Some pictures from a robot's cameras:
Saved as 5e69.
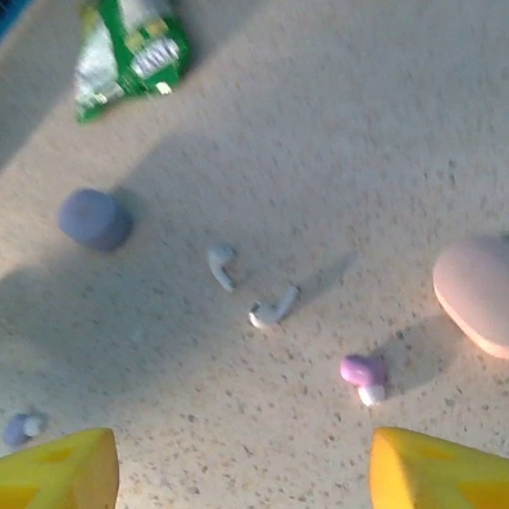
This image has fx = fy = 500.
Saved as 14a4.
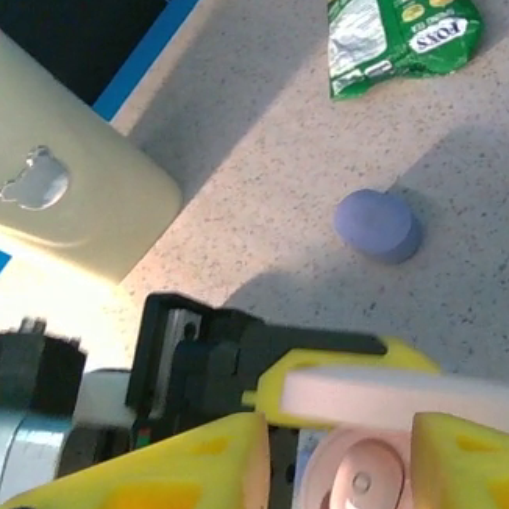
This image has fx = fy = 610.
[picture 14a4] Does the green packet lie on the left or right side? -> Right
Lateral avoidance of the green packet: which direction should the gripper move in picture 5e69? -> Right
